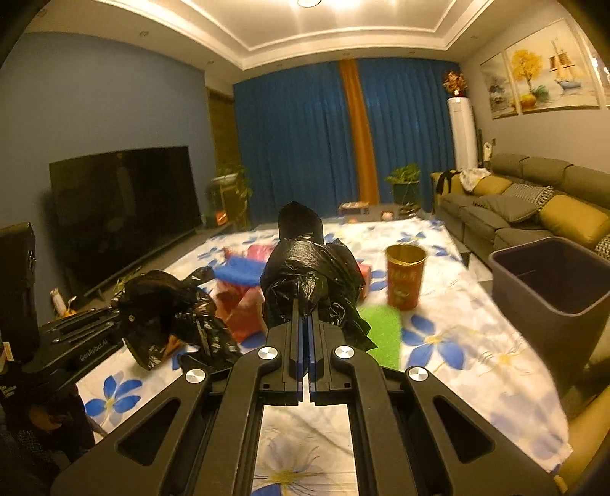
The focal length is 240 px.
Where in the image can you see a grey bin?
[549,282]

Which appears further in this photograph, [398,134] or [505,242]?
[398,134]

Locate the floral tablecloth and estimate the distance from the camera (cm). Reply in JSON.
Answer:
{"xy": [458, 343], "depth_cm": 23.3}

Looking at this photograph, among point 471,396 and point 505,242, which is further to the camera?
point 505,242

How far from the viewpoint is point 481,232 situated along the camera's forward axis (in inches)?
54.77

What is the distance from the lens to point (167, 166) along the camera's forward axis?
1.708 meters

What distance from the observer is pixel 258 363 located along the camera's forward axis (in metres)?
0.074

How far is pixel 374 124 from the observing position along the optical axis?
2.876 metres

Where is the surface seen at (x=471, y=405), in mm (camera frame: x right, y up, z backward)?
(165, -153, -149)

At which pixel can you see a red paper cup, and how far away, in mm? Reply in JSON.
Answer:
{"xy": [404, 281], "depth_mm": 308}

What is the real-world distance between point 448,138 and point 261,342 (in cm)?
363.6

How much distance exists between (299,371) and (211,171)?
2935 mm

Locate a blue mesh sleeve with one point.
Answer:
(236, 273)

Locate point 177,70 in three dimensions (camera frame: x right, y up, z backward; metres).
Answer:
(-1.392, 1.979, -1.754)

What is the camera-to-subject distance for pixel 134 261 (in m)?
1.417

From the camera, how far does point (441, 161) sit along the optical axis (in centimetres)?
281.2

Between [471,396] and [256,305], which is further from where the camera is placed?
[256,305]

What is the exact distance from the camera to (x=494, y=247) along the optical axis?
1203mm

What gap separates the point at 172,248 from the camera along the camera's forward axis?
1.796m

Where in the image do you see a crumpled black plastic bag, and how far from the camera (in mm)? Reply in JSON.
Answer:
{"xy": [305, 275], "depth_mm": 144}

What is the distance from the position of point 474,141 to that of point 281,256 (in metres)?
3.525

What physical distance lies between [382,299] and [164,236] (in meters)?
1.894

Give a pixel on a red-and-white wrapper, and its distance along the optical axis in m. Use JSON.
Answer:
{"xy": [244, 309], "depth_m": 0.337}
